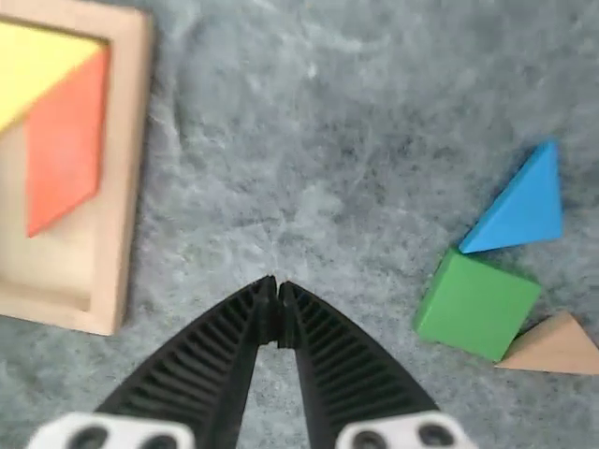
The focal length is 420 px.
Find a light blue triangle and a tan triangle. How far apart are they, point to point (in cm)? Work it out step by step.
Light blue triangle: at (524, 206), depth ≈ 14.9 cm
Tan triangle: at (552, 345), depth ≈ 16.5 cm
Offset in the image plane ≈ 5.7 cm
Depth offset = 16.5 − 14.9 = 1.6 cm
Distance = √(offset in the image plane² + depth offset²) = √(5.7² + 1.6²) = 5.9 cm
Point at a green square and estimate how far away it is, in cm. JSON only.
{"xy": [478, 304], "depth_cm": 16.1}
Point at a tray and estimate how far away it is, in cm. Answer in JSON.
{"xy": [125, 186], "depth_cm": 15.3}
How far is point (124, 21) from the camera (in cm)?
13.8
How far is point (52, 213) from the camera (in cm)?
15.5
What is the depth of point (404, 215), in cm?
15.9
